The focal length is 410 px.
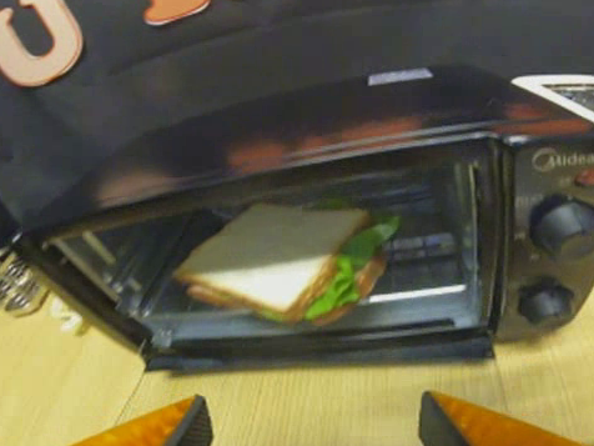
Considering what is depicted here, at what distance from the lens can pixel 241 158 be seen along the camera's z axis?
22.8 cm

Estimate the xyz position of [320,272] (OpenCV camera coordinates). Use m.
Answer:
(0.014, 0.034, 0.243)

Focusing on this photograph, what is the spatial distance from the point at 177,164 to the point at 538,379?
0.296 metres

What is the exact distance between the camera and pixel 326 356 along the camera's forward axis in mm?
286

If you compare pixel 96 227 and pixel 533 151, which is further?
pixel 96 227

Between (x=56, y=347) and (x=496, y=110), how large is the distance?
59.1cm

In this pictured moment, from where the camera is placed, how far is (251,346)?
1.016 feet

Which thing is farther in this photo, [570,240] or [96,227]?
[96,227]

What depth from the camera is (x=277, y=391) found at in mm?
301

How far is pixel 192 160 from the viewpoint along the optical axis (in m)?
0.258

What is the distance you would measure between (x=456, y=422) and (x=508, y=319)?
0.437 ft

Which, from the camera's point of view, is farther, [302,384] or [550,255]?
[302,384]

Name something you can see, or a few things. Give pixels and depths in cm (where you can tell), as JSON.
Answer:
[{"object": "sandwich", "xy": [283, 265], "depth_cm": 26.2}, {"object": "oven", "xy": [365, 209]}]

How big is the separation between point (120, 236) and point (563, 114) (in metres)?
0.332

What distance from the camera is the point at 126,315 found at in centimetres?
32.0

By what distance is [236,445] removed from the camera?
271 millimetres

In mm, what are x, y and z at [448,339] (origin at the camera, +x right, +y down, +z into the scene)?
(105, 90, 258)

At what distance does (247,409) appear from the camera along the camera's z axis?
0.974 ft
